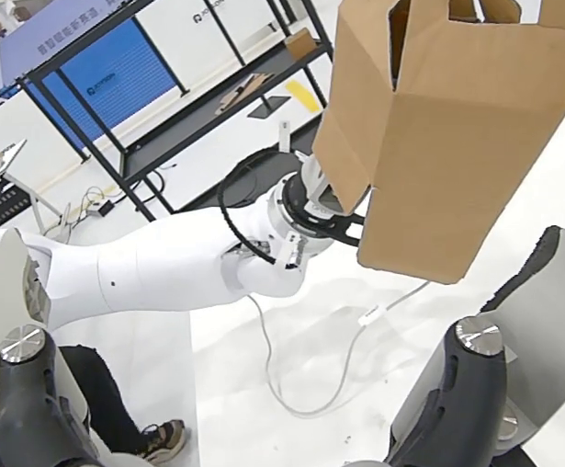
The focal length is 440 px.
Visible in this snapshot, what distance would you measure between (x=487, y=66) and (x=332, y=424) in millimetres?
356

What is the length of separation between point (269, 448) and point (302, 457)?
0.04 metres

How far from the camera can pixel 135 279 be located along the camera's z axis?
1.458ft

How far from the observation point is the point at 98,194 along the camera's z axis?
3.30 m

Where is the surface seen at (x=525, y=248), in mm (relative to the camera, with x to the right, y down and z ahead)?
(245, 18, 465)

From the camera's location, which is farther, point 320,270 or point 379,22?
point 320,270

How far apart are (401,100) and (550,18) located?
7.7 centimetres

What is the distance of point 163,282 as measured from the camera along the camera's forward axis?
1.449 ft

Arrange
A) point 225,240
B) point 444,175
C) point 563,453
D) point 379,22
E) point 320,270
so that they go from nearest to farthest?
1. point 379,22
2. point 444,175
3. point 563,453
4. point 225,240
5. point 320,270

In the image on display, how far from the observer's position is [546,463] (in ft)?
1.09

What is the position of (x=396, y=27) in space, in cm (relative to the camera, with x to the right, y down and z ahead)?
(5.9, -11.1, 23.4)

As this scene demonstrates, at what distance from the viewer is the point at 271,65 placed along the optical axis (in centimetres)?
142.7

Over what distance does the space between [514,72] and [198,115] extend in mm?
1308

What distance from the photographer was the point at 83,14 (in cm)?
438.2

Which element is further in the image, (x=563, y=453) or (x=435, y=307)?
(x=435, y=307)

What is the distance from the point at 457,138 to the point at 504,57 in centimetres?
4.6

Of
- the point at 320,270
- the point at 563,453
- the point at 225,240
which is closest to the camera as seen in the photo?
the point at 563,453

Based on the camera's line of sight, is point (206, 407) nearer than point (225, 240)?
No

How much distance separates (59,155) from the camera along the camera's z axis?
3888mm

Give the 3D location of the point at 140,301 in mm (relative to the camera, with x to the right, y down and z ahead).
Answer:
(-156, 73, 459)

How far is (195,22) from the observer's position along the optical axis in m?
3.71

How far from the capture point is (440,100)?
21.9 cm

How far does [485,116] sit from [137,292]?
0.36 metres
